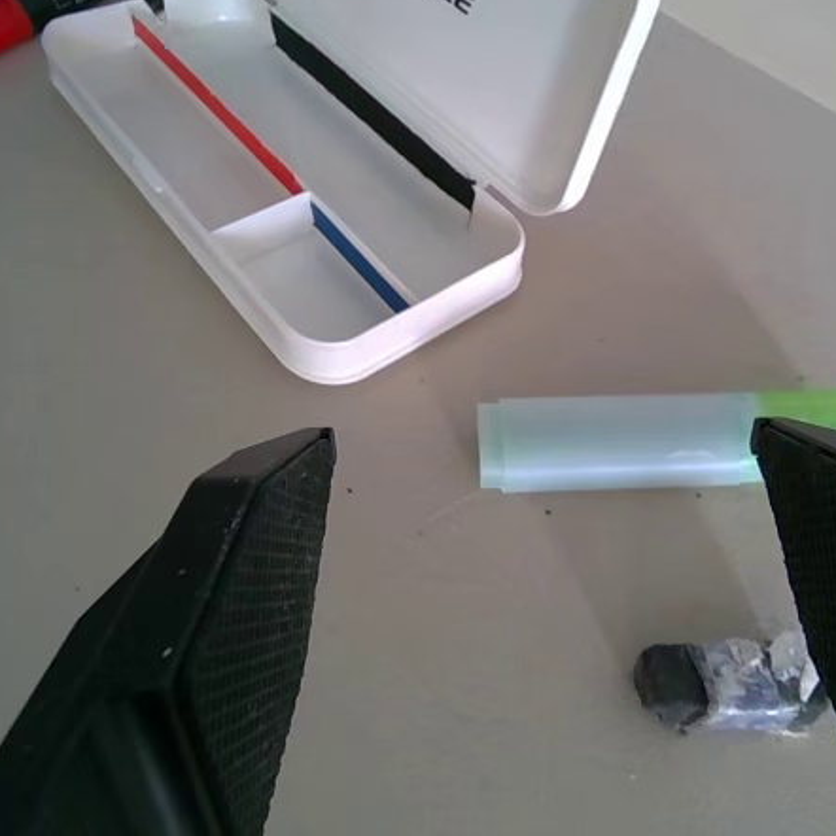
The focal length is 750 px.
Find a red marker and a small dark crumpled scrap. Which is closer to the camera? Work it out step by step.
Red marker: at (8, 16), depth ≈ 28.3 cm
Small dark crumpled scrap: at (734, 674), depth ≈ 15.7 cm
Depths: 15.7 < 28.3
Answer: small dark crumpled scrap
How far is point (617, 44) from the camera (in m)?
0.184
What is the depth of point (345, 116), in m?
0.280
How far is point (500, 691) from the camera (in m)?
0.168
